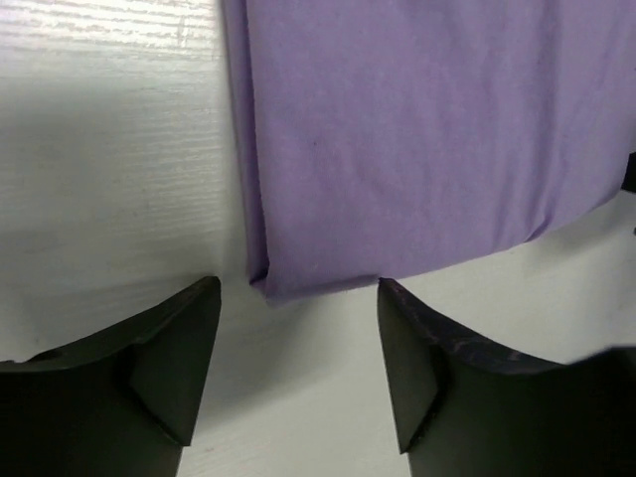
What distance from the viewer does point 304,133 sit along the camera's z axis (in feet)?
0.438

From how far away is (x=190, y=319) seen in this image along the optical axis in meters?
0.116

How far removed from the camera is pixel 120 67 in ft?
0.372

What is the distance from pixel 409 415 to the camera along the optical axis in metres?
0.098

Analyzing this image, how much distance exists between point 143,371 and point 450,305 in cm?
19.2

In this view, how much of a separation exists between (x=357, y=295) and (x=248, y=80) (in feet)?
0.364

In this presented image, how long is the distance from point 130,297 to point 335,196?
0.083 m

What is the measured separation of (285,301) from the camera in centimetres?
16.2

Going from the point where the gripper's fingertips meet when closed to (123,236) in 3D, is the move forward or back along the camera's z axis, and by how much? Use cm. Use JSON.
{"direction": "back", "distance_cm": 1.9}

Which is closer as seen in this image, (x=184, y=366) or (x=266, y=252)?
(x=184, y=366)

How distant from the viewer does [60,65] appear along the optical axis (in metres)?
0.106

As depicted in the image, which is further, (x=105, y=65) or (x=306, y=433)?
(x=306, y=433)

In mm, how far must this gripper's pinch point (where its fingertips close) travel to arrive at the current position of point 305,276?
6

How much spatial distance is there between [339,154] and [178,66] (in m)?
0.060

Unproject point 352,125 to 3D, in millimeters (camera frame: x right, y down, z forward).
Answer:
(15, -42, 141)

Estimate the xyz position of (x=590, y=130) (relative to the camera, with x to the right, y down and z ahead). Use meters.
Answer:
(0.158, -0.063, 0.218)

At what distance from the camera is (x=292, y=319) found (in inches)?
7.01

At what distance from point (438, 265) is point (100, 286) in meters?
0.144

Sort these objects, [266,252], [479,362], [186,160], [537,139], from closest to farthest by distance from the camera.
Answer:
1. [479,362]
2. [186,160]
3. [266,252]
4. [537,139]

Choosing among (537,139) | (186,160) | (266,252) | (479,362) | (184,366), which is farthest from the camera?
(537,139)

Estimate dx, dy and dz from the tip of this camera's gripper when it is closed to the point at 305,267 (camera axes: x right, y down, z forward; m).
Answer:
(0.003, -0.007, 0.001)

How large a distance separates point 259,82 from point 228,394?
0.132m

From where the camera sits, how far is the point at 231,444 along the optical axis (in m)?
0.187

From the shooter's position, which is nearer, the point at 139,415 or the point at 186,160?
the point at 139,415

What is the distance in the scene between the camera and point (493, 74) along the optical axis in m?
0.169

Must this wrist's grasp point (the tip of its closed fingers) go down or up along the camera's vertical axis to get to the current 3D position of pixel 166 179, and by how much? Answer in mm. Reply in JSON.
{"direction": "up", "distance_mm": 38}

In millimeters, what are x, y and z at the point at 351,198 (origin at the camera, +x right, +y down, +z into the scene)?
(16, -17, 150)
